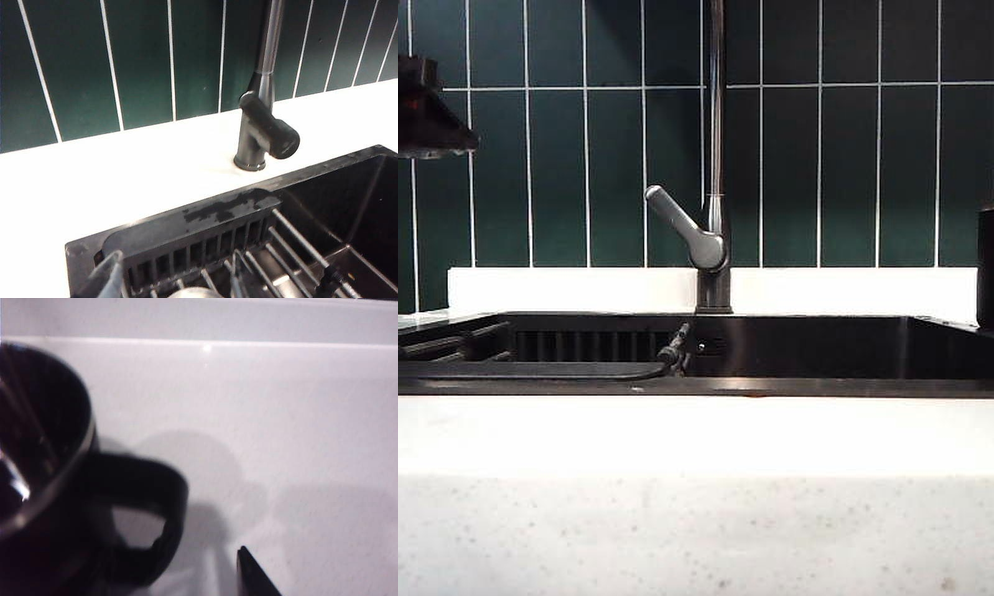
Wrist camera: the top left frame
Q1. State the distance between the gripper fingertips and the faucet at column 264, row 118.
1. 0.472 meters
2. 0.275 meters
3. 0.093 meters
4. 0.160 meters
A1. 2

